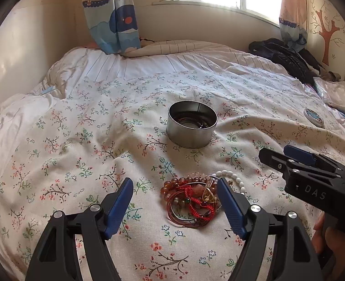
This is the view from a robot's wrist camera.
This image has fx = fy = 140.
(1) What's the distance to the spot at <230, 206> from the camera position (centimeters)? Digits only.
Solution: 8.4
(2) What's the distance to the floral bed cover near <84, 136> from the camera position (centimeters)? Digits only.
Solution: 27.2
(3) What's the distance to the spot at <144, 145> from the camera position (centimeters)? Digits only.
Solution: 24.1
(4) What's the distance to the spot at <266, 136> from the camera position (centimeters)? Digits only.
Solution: 26.0
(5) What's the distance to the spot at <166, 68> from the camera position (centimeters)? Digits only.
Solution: 59.9
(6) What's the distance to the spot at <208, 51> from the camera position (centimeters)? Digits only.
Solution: 72.4
